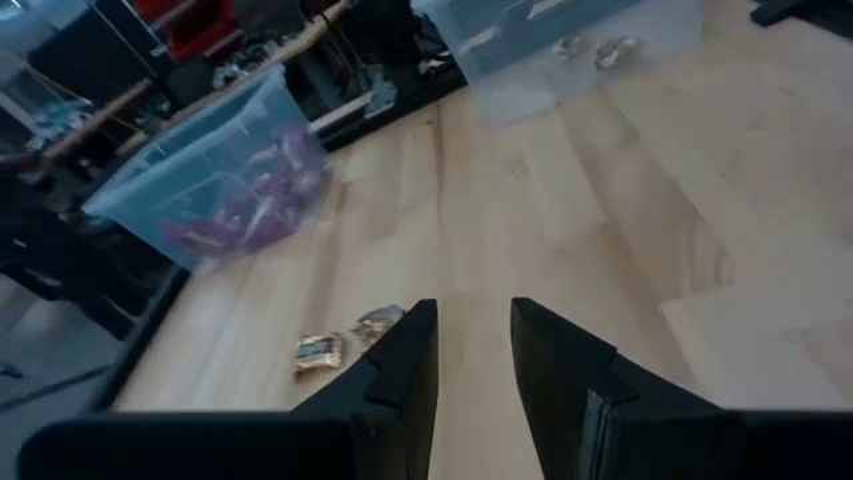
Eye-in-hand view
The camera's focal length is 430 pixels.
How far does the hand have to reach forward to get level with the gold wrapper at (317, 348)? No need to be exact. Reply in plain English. Roughly 196mm.
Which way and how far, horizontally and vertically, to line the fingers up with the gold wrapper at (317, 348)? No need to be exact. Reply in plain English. Jog 99mm to the left and 139mm down.
